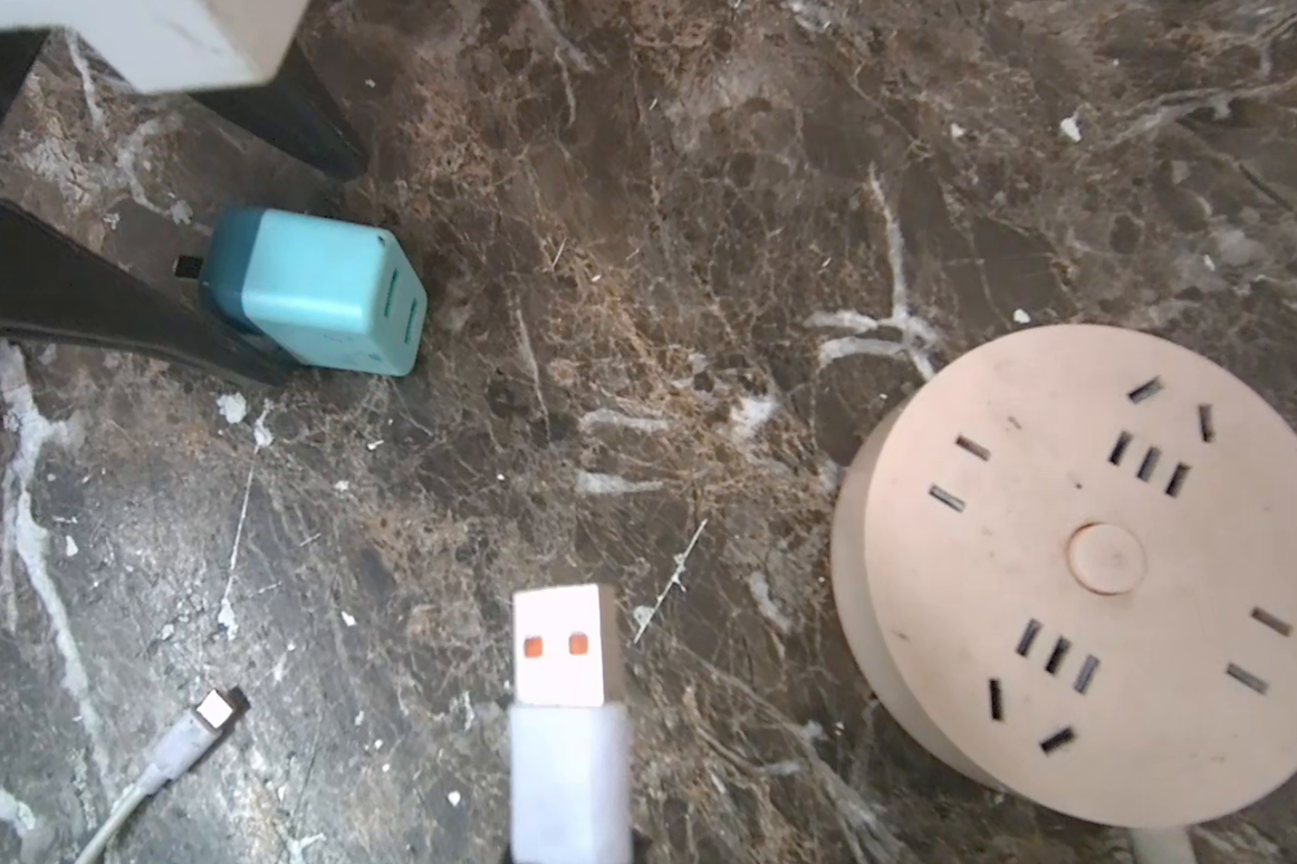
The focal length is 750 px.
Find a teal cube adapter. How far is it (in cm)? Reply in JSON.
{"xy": [317, 285], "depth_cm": 17.9}
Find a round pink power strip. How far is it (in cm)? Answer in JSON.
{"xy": [1098, 586], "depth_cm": 15.9}
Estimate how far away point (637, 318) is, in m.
0.213
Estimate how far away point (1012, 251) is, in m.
0.208
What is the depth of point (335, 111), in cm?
20.3
